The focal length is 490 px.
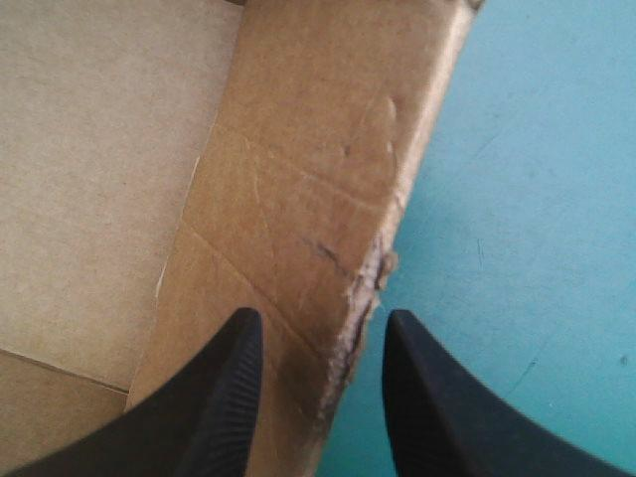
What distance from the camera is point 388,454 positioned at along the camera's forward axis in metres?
0.220

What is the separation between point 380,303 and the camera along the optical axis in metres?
0.215

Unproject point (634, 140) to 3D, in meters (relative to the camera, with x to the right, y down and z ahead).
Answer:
(0.128, -0.030, 0.200)

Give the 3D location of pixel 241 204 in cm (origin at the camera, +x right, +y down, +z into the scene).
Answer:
(-2.4, -0.4, 15.7)

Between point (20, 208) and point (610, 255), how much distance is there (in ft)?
0.828

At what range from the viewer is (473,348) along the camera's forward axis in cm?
21.3

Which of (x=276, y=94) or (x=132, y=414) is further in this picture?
(x=276, y=94)

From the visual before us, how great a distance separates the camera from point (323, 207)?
0.120 m

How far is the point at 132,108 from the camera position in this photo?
21.0cm

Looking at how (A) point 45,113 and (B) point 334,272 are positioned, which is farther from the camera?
(A) point 45,113

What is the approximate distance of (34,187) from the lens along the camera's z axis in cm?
21.7

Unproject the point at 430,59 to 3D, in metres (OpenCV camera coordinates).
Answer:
(0.023, -0.032, 0.101)

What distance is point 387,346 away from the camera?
112 millimetres

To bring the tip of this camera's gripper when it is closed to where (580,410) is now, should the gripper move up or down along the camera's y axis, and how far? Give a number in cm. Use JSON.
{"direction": "down", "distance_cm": 5.1}

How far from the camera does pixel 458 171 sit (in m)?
0.207

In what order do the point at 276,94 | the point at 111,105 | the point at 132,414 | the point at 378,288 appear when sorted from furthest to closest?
the point at 111,105, the point at 276,94, the point at 378,288, the point at 132,414

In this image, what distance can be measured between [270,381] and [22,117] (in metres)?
0.167

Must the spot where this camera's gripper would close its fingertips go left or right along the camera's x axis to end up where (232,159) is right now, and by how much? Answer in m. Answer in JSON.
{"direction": "left", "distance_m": 0.031}

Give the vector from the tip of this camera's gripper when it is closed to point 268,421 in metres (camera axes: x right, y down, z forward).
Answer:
(-0.013, 0.020, 0.001)

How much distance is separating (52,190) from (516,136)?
7.85 inches

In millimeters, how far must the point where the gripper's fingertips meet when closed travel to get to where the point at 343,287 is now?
22

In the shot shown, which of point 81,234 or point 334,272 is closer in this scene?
point 334,272

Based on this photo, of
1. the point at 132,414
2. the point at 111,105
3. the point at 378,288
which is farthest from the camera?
the point at 111,105

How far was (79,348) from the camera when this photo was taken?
0.223 m

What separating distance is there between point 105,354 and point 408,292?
0.138m

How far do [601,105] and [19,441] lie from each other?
0.852ft

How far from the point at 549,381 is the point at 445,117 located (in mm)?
120
